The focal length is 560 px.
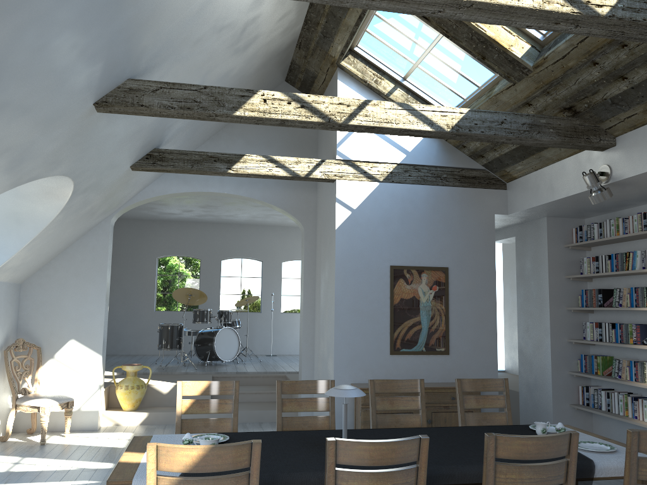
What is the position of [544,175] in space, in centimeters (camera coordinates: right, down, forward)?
(248, -75, 628)

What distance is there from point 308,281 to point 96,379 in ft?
9.78

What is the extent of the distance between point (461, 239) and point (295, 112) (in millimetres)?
3162

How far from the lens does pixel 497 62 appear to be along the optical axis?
5157mm

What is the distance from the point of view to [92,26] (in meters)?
3.43

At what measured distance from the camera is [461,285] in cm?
682

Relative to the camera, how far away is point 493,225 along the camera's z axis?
22.9 feet

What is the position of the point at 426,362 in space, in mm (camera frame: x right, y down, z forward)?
(1215, 1417, 6629)

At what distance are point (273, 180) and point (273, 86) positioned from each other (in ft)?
4.31

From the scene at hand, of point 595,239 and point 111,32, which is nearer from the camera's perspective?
point 111,32

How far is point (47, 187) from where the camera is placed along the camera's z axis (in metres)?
5.50

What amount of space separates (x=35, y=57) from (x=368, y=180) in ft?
13.6

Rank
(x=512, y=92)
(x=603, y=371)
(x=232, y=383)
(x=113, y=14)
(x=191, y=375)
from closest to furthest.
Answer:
(x=113, y=14), (x=232, y=383), (x=512, y=92), (x=603, y=371), (x=191, y=375)

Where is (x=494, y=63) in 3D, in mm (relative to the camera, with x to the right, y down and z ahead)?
(1584, -1660, 5192)

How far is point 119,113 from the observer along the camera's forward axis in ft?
14.8

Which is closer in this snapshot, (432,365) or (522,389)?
(432,365)

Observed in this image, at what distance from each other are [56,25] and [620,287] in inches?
248

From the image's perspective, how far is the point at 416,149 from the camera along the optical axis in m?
6.91

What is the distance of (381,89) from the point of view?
22.3ft

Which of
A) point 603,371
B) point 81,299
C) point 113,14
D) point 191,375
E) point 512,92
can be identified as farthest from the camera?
point 191,375

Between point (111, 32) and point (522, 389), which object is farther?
point (522, 389)

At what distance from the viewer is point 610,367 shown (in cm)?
644

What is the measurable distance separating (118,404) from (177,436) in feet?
15.6
